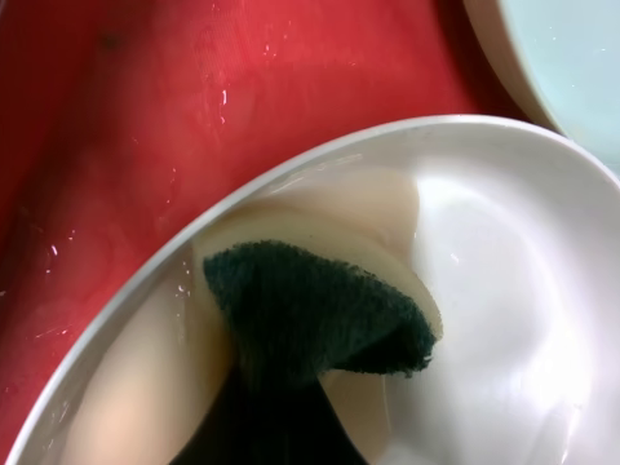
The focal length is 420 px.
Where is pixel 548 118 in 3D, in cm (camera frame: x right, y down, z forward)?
(6.3, -3.0, 11.6)

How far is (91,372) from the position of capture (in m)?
0.085

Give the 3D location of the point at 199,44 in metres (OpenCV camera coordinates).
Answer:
(-0.021, -0.036, 0.078)

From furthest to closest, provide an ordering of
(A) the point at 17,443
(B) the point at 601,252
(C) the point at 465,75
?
(B) the point at 601,252 → (C) the point at 465,75 → (A) the point at 17,443

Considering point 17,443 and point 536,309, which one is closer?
point 17,443

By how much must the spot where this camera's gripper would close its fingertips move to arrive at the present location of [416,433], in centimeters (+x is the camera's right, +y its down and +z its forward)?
(4.1, 2.5, 3.2)

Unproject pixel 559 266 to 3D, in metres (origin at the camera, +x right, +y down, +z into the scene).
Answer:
(0.075, 0.010, 0.132)

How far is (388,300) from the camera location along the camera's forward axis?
0.351 ft

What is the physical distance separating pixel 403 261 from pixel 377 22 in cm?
5.9

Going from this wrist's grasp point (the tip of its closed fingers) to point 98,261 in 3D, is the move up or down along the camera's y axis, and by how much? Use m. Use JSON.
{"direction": "up", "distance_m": 0.028}

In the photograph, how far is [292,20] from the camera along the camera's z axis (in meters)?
0.085

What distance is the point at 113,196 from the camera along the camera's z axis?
0.254 feet

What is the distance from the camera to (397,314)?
0.108m

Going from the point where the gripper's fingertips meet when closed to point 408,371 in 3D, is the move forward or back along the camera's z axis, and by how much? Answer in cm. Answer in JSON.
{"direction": "forward", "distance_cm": 2.5}

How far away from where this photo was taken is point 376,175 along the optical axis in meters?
0.104

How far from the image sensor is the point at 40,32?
2.61 inches

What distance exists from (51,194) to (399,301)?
8.3 cm

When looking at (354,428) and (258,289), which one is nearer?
(258,289)

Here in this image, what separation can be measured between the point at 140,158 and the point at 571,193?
0.366 feet

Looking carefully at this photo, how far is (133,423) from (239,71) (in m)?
0.078

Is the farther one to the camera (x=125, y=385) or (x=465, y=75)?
(x=465, y=75)

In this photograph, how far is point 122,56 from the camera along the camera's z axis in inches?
2.86

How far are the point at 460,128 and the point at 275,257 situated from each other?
0.052 metres

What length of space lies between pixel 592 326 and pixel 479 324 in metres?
0.043

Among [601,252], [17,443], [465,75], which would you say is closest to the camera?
[17,443]

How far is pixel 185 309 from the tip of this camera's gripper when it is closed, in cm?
2.5

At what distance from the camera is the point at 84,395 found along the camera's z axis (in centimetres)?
8.5
